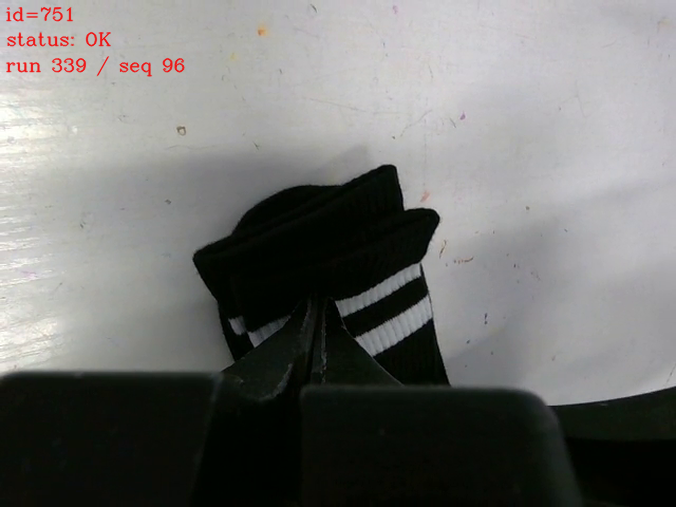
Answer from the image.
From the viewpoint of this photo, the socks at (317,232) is 15.1 cm away.
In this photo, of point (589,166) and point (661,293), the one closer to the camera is point (589,166).
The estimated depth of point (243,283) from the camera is 13.8 cm.
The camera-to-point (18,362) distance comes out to 11.9 cm.
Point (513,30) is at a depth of 19.6 cm.
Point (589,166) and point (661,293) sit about 15.2 cm from each other.
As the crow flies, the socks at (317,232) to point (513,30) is 14.3 cm.
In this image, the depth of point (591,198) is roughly 25.0 cm.
